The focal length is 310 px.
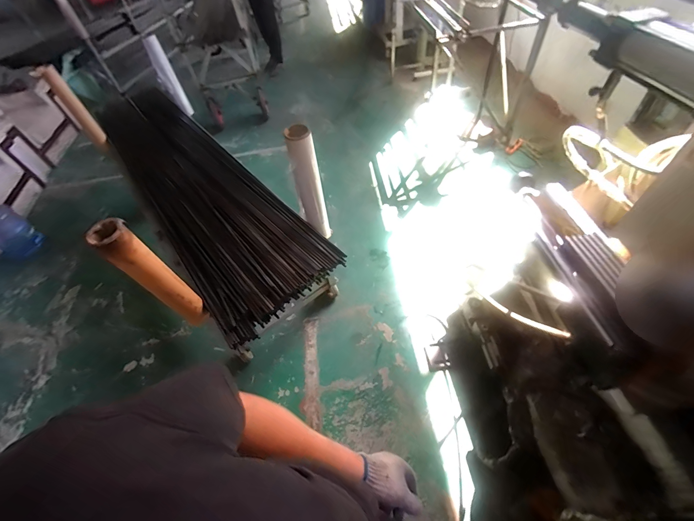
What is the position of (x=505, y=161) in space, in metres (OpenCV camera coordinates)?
(1.272, -0.790, 2.466)

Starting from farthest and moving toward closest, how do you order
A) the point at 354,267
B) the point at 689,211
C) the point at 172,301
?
1. the point at 354,267
2. the point at 172,301
3. the point at 689,211

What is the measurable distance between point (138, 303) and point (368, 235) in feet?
5.29

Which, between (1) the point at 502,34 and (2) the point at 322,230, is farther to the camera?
(1) the point at 502,34

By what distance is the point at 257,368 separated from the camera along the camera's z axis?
1618 millimetres

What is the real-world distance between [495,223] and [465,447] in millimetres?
1437

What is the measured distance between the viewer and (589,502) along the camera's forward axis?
40.87 inches

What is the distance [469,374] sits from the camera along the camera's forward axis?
4.741ft

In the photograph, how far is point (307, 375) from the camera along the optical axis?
1.58 meters

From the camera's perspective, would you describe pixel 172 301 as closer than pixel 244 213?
Yes

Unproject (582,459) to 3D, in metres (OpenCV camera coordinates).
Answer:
(0.825, 0.697, 1.079)

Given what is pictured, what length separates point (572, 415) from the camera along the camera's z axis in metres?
1.14

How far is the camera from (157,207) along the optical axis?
149.3cm

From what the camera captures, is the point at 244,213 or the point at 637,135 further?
the point at 637,135

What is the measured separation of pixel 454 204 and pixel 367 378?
1486mm

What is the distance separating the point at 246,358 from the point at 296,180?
1018 mm

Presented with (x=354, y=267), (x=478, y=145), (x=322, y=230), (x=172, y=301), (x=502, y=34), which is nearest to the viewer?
(x=172, y=301)

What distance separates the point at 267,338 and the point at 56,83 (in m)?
1.93

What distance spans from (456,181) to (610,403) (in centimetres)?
180.3

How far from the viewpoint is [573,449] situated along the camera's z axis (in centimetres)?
111.2

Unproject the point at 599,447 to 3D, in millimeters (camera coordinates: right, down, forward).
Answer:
(841, 621, 1026)

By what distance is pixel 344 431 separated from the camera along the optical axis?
1.41m

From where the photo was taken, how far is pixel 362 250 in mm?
2019
